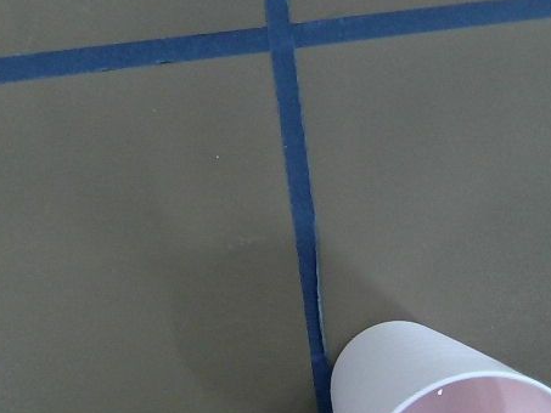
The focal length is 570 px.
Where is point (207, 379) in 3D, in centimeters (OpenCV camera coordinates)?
(-3.0, 7.6, 24.6)

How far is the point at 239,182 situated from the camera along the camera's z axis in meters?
0.239

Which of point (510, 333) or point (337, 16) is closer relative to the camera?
point (337, 16)

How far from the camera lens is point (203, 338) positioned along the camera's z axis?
244 millimetres

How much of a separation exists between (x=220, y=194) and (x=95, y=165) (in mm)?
52

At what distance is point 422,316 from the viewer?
253 mm

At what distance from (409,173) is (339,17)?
7.2cm

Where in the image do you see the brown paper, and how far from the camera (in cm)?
[84, 287], 23.7 cm

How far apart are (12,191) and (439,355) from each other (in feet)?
0.578

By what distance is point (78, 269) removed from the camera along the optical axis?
9.28 inches

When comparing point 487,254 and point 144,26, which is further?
point 487,254

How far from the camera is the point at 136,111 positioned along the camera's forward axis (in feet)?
0.760

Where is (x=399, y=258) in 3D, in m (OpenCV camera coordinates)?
(0.055, 0.023, 0.249)

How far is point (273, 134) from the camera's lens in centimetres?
23.8

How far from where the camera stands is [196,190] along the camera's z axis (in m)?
0.237

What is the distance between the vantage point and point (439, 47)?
24.2cm

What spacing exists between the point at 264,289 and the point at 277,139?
0.213ft
